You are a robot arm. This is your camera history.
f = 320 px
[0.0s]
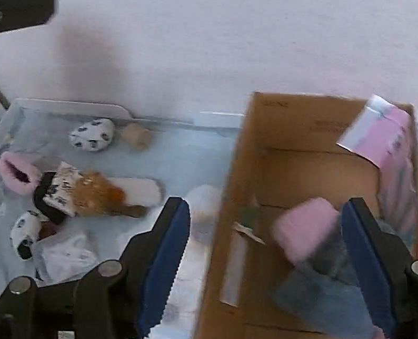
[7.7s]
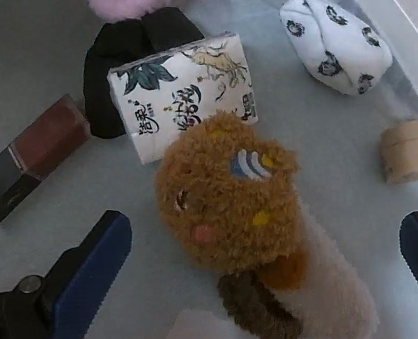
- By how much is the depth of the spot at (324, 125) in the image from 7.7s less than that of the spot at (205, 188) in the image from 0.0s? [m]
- 0.225 m
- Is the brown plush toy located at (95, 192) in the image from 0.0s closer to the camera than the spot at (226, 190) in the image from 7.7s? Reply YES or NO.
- NO
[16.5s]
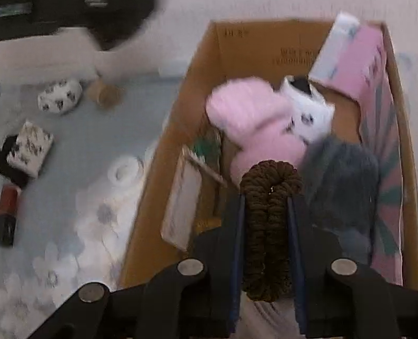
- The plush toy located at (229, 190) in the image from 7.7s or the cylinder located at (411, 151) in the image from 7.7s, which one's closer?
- the plush toy
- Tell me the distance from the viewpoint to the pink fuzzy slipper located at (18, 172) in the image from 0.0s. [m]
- around 0.420 m
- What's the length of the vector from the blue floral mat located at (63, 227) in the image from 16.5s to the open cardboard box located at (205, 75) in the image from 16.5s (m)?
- around 0.227 m
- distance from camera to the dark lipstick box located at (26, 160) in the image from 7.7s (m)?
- around 0.144 m
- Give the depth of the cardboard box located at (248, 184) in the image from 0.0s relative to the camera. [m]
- around 0.329 m
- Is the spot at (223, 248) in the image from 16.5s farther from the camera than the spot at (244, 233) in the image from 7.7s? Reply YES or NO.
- NO
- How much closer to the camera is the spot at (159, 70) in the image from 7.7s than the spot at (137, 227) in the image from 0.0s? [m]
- 0.255 m
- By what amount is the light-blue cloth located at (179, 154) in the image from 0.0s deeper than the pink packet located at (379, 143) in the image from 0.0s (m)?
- around 0.110 m
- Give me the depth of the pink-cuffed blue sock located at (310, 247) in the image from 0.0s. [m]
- around 0.292 m
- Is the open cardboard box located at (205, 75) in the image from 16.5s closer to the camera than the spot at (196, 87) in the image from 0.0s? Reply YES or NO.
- YES
